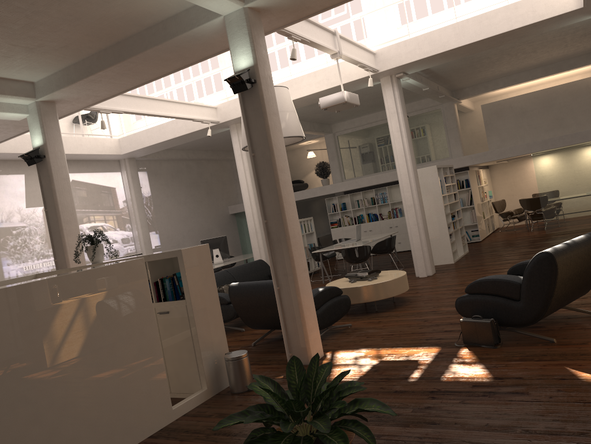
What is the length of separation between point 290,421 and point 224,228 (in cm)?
1782

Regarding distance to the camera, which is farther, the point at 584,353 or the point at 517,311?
the point at 517,311

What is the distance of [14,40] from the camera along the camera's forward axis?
7.47 m

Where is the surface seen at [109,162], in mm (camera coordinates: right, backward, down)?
(-6200, -17049, -1990)

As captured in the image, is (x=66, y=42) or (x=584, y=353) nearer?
(x=584, y=353)

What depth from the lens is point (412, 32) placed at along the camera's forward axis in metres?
12.5

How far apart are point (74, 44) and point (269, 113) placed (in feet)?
11.4

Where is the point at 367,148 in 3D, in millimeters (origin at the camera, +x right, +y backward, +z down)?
(2818, -19911, -2863)

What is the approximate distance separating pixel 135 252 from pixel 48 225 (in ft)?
26.1

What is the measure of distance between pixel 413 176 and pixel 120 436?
9.29 meters

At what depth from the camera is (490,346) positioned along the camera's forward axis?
20.9ft

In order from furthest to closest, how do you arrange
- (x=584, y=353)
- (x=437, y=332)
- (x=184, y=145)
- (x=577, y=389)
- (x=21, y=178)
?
1. (x=184, y=145)
2. (x=21, y=178)
3. (x=437, y=332)
4. (x=584, y=353)
5. (x=577, y=389)

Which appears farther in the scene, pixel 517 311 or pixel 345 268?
pixel 345 268

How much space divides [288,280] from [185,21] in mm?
4066

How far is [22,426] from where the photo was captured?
4.42 m

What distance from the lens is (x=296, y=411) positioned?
3.61 m

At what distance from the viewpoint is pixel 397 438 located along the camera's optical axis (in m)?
4.46

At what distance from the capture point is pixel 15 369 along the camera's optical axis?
4.45m

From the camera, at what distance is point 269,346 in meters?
8.53

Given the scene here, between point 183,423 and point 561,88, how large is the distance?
53.5 feet

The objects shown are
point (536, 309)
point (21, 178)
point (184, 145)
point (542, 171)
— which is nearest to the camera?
point (536, 309)

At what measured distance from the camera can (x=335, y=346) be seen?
308 inches

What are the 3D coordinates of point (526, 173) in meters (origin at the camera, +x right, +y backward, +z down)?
(9.32, -20.69, -1.95)
